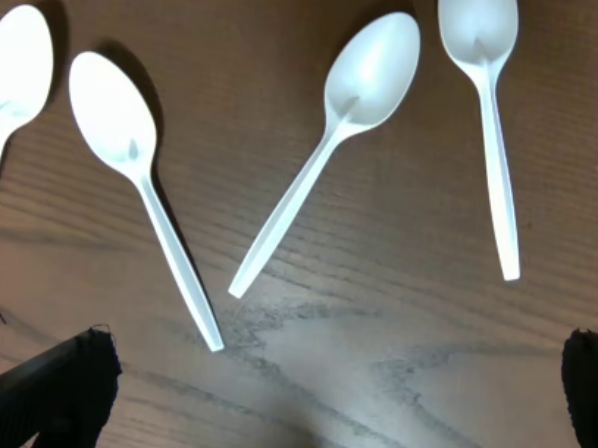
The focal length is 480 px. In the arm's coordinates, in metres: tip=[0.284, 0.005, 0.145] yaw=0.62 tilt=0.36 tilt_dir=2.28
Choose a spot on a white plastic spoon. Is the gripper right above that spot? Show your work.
White plastic spoon: pixel (370, 72)
Going straight down, the gripper lands at: (341, 225)
Error right in the image ≈ 0.014 m
Error up in the image ≈ 0.076 m
Image right, in the arm's axes = (cos(yaw), sin(yaw)) = (cos(0.62), sin(0.62)) = (0.814, 0.581)
Image up, in the arm's axes = (-sin(yaw), cos(yaw)) = (-0.581, 0.814)
Move = error right × image right + error up × image up = 0.014 × (0.814, 0.581) + 0.076 × (-0.581, 0.814) = (-0.033, 0.070) m
New position = tip + move = (0.284, 0.005) + (-0.033, 0.070) = (0.251, 0.075) m
Distance to move = √((-0.033)² + 0.070²) = 0.077 m
Lined up (within 0.02 m)? 0.077 ≥ 0.02, so no
